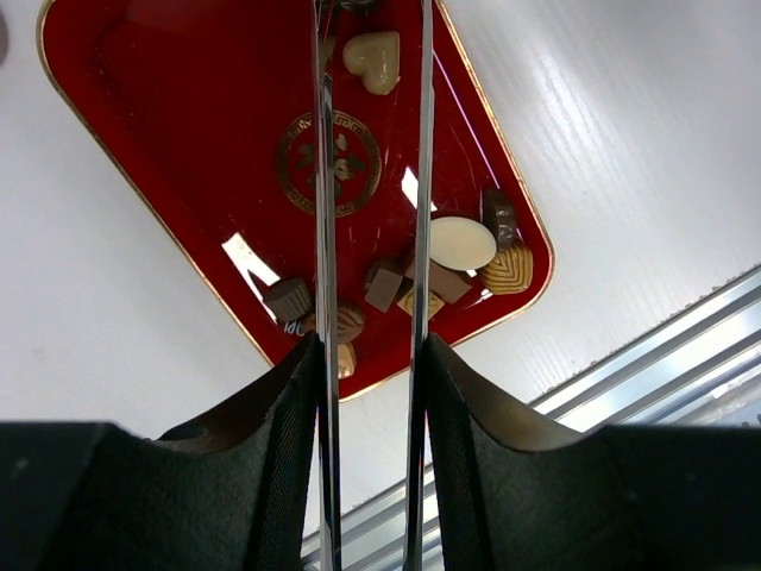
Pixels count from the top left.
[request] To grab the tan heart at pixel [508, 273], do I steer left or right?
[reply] right
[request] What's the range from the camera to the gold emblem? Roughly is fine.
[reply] 0.24 m
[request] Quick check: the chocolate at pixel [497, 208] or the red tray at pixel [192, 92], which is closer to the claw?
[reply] the chocolate
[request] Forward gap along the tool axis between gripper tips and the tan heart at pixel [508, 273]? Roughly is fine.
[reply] 0.08 m
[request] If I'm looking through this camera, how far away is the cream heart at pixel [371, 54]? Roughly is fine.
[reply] 0.21 m
